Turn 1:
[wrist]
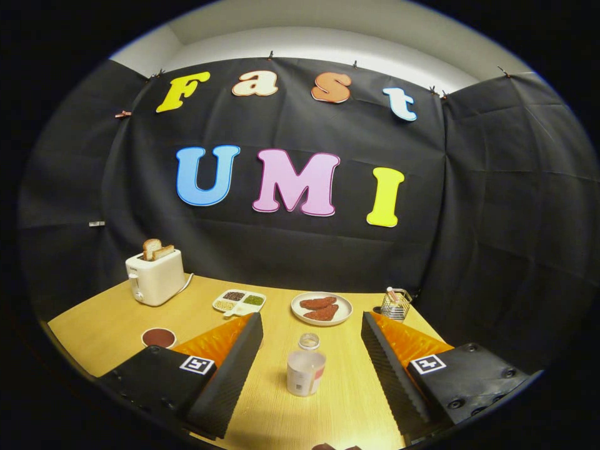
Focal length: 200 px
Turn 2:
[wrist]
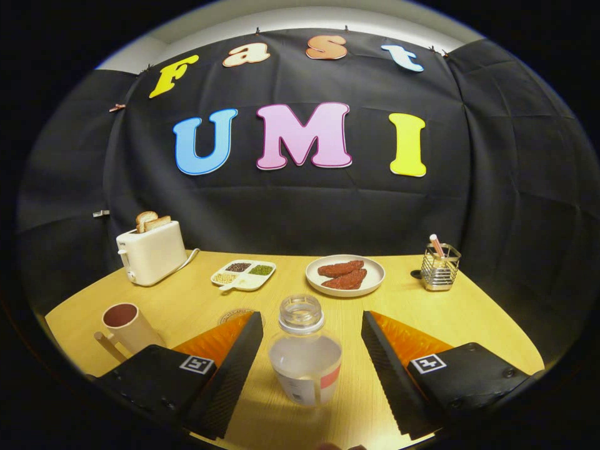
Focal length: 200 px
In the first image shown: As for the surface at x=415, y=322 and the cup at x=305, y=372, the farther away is the surface at x=415, y=322.
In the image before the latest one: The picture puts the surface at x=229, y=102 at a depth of 79.2 cm.
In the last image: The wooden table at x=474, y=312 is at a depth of 24.8 cm.
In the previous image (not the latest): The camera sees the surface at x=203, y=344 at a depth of 8.8 cm.
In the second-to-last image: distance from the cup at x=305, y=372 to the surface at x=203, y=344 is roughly 20.4 cm
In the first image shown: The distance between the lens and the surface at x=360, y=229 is 85.1 cm.
